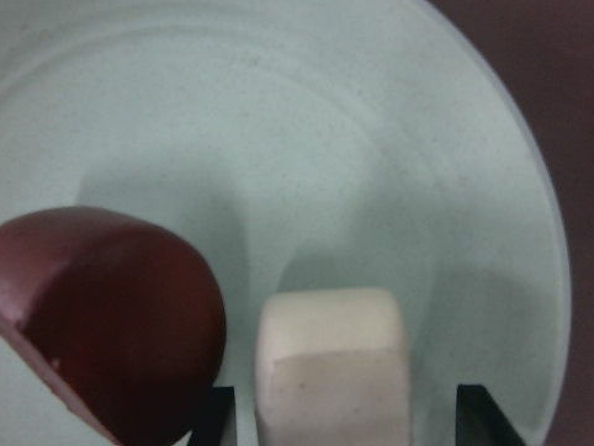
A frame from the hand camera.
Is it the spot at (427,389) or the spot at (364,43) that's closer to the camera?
spot at (364,43)

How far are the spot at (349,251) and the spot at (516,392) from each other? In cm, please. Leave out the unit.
5.9

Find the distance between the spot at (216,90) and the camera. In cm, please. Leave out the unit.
15.6

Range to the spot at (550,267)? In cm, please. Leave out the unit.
14.3

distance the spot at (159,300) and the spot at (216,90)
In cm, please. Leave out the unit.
5.9

